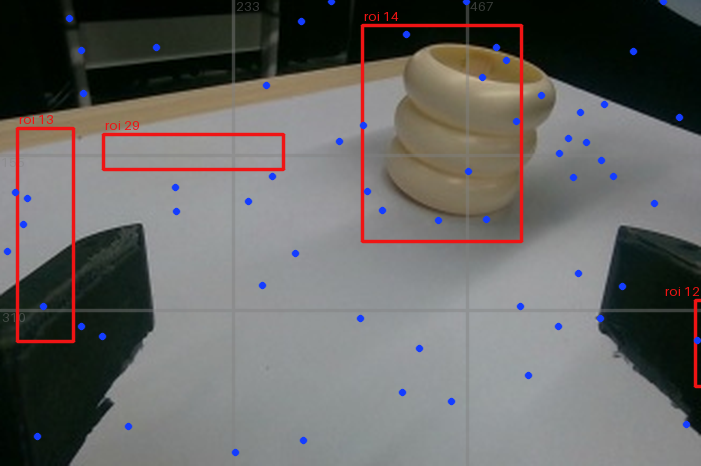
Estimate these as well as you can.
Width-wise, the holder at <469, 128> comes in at 9.9cm.
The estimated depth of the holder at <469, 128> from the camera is 29.3cm.
